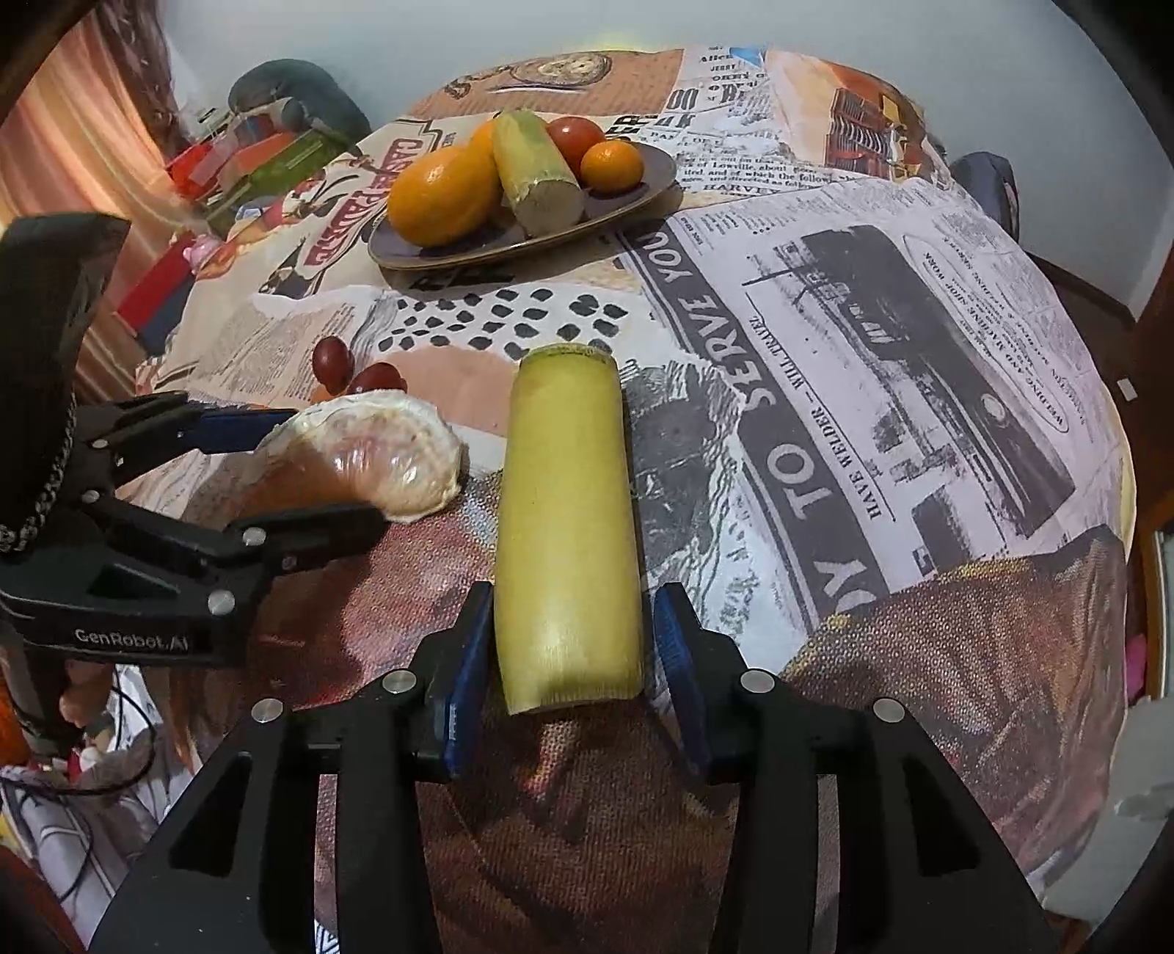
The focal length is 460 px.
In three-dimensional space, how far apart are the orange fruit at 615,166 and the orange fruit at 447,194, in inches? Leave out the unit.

3.7

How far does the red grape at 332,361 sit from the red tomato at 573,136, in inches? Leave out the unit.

7.7

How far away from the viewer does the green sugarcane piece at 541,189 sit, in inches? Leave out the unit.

6.9

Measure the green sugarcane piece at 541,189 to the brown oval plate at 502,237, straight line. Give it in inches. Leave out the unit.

2.1

